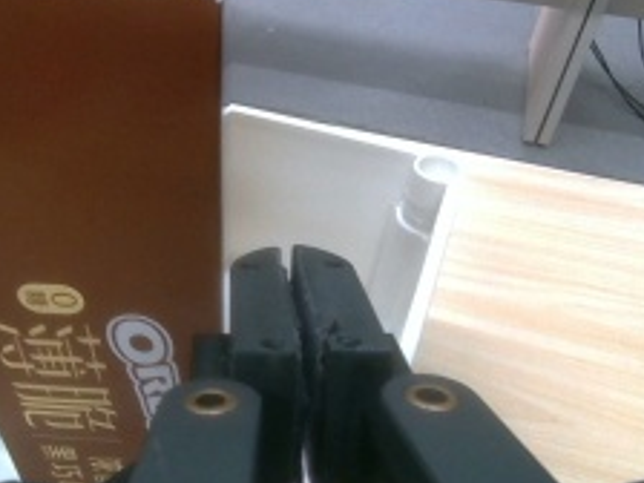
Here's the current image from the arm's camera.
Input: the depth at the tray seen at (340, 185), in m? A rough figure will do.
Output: 0.26 meters
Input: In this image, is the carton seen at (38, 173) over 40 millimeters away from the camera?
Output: yes
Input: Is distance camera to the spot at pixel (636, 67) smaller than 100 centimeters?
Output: no
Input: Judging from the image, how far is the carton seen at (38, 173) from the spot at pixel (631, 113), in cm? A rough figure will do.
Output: 185 centimeters
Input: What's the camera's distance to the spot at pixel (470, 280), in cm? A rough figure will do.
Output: 31 centimeters
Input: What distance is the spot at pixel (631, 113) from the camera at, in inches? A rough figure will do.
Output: 68 inches
